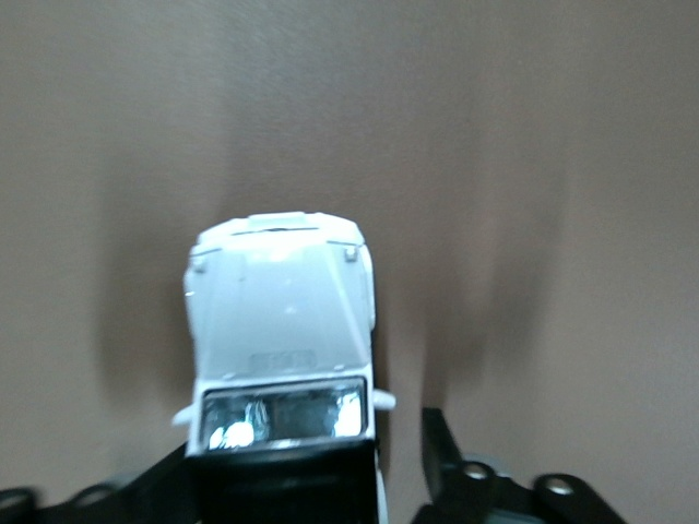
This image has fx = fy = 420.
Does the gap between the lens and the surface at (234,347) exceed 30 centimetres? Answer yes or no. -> No
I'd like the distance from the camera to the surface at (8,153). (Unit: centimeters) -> That's 12.7 centimetres.
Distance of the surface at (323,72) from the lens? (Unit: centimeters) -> That's 13.0 centimetres.
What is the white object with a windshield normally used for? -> It is a toy vehicle, normally used for play or display.
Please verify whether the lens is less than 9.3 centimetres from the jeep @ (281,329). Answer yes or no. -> No
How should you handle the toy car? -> Grip it gently by the sides of its body, taking care not to snap off the small side mirrors.
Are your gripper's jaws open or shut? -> Open
